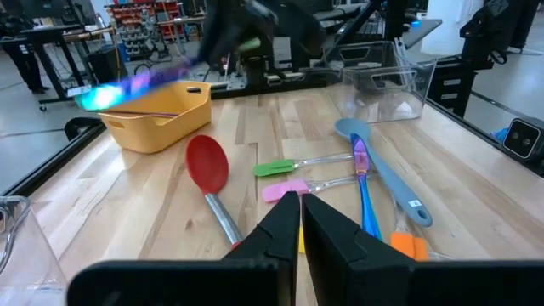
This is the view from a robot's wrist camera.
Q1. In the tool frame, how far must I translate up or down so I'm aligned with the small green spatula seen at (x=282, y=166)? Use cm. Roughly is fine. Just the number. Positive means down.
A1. 8

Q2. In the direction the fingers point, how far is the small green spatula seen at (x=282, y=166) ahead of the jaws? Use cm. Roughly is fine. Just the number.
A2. 23

